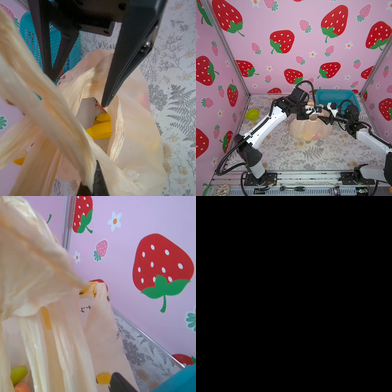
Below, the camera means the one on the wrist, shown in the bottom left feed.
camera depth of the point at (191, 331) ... 49.6 cm
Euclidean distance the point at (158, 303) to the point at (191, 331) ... 10.5 cm
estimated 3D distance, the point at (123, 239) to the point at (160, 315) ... 27.7 cm
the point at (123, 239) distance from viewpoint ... 59.7 cm
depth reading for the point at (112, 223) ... 61.8 cm
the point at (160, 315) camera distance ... 54.7 cm
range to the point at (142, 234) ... 54.7 cm
